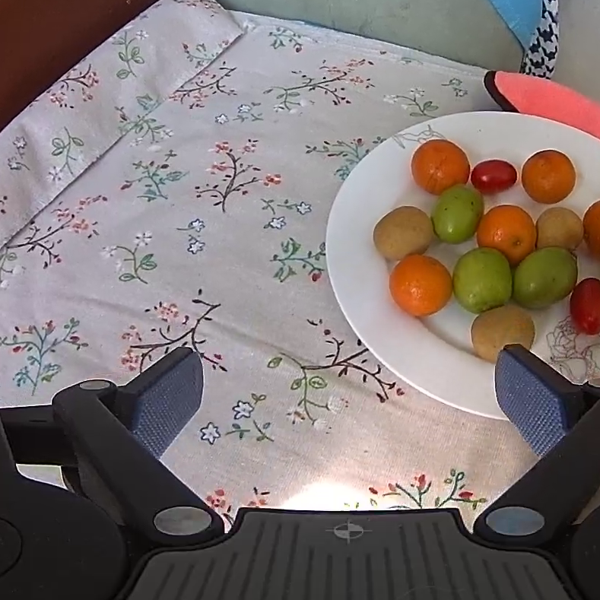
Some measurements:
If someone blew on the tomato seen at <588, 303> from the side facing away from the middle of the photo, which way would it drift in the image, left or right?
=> left
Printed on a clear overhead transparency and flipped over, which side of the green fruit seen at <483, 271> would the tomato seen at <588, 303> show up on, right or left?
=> left
